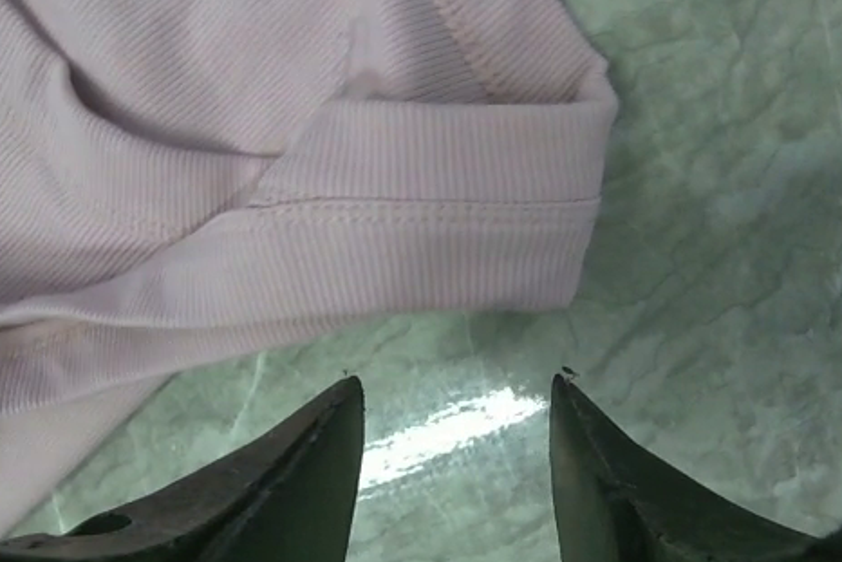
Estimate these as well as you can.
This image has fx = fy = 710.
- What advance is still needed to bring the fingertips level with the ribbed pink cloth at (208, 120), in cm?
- 6.6 centimetres
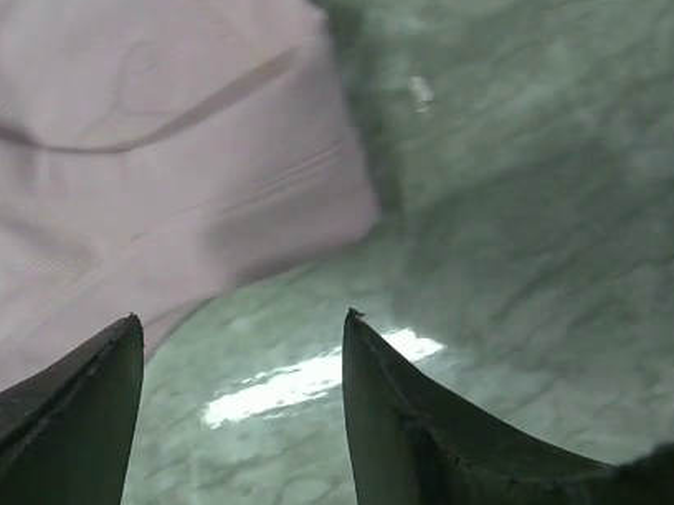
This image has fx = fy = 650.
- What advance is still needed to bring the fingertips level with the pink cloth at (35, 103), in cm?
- 8.2 centimetres
